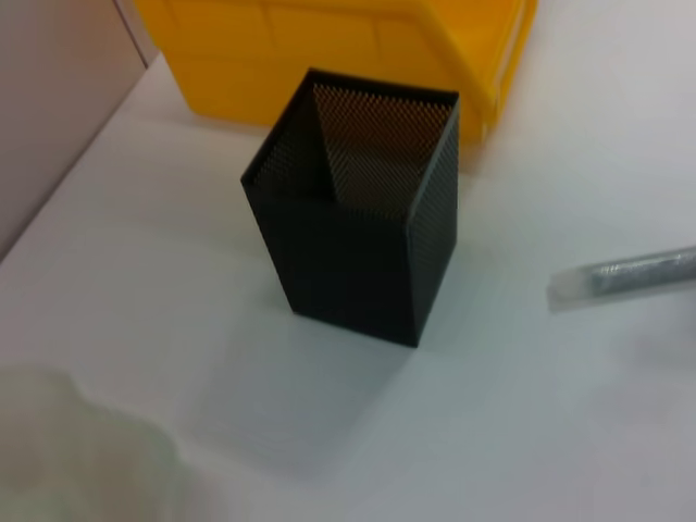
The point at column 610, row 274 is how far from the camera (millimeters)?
About 336 millimeters from the camera.

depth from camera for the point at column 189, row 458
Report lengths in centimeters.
Its depth is about 32.6 centimeters.

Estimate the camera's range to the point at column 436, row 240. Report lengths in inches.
That's 12.4 inches.

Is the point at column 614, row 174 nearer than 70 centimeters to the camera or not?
yep

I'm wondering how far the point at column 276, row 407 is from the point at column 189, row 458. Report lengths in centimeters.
Roughly 4.8 centimeters.

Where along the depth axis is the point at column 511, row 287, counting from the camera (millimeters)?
Close to 352 millimeters.

